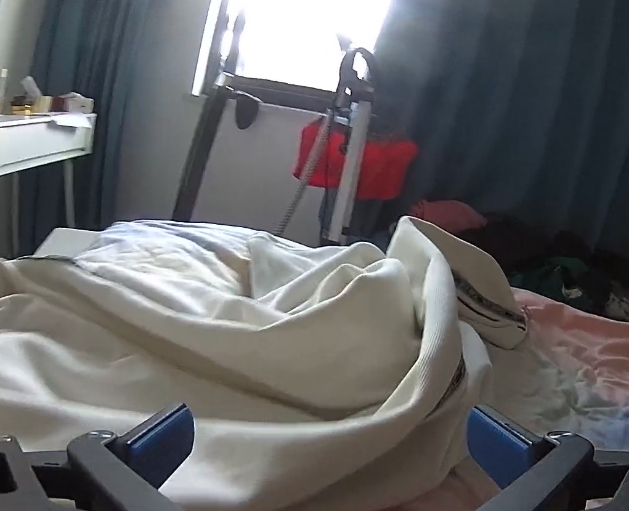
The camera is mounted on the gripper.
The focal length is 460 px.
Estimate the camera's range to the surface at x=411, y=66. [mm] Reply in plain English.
The distance from the camera to the surface at x=411, y=66 is 1592 millimeters.
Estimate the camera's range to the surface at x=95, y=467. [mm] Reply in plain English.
The distance from the camera to the surface at x=95, y=467 is 75 millimeters.
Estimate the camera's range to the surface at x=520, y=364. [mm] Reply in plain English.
The distance from the camera to the surface at x=520, y=364 is 577 millimeters.
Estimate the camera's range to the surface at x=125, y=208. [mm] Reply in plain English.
The distance from the camera to the surface at x=125, y=208 is 1911 millimeters.
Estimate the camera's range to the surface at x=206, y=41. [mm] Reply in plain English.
The distance from the camera to the surface at x=206, y=41 is 1735 millimeters.
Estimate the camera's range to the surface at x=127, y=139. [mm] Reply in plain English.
The distance from the camera to the surface at x=127, y=139 is 1833 millimeters.
